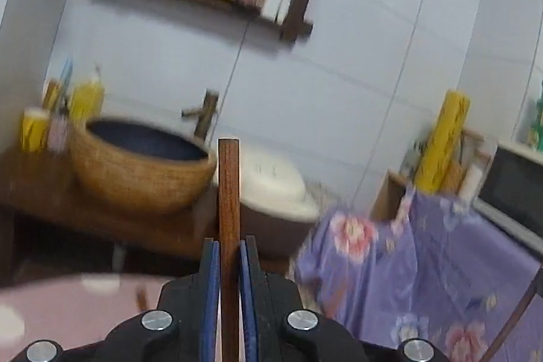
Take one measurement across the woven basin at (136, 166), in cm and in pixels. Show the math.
True size ~ 34.3 cm
Opposite edges: (70, 146), (205, 189)
Apparent size = sqrt((205 - 70)**2 + (189 - 146)**2) = 142 px
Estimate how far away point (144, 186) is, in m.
0.804
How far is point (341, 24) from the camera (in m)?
1.193
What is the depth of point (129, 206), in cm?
83.2
